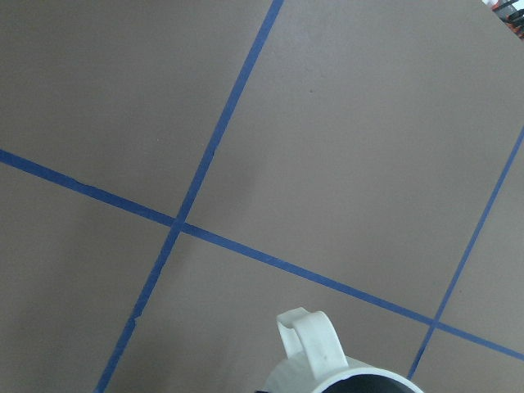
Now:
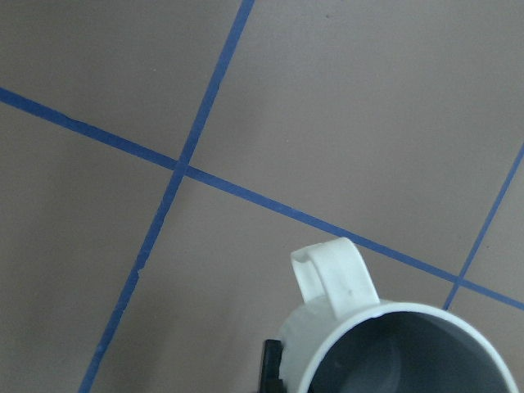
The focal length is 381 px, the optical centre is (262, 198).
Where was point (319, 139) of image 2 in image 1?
[304, 197]
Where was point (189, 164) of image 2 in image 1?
[185, 221]
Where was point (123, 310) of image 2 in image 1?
[120, 356]
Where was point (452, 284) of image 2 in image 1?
[428, 327]
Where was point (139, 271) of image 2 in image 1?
[136, 319]
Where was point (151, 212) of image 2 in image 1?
[150, 265]
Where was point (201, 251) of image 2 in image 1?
[194, 300]
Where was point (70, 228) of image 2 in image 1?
[75, 280]
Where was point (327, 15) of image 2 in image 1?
[310, 90]
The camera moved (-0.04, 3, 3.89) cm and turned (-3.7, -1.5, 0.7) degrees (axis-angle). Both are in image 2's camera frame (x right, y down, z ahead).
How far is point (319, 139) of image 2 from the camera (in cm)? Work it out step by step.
In image 1: (304, 197)
Lens distortion: small
Corrected for the turn = (304, 197) rotated by (3.7, 1.5, -0.7) degrees = (314, 172)
Shift in y = 172 − 139 = 33 px
Pixels from centre = 172 − 198 = -26 px
Depth = (focal length × move down − pixels from centre × move ahead) ÷ shift = (381 × 3 − (-26) × 3.89) ÷ 33 = (1143 − (-101.14)) ÷ 33 = 1244.14 ÷ 33 = 37.7 cm
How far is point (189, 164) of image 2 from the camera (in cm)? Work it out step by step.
In image 1: (185, 221)
Lens distortion: small
Corrected for the turn = (185, 221) rotated by (3.7, 1.5, -0.7) degrees = (196, 197)
Shift in y = 197 − 164 = 33 px
Pixels from centre = 197 − 198 = -1 px
Depth = (focal length × move down − pixels from centre × move ahead) ÷ shift = (381 × 3 − (-1) × 3.89) ÷ 33 = (1143 − (-3.89)) ÷ 33 = 1146.89 ÷ 33 = 34.8 cm
